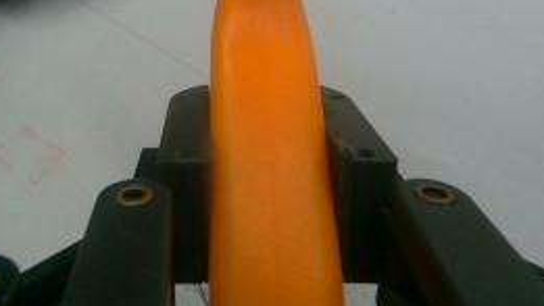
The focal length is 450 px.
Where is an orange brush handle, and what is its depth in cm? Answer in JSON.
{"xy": [276, 277], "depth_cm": 7.1}
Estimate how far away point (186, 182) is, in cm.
7.6
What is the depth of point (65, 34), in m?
0.33
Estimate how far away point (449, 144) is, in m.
0.20
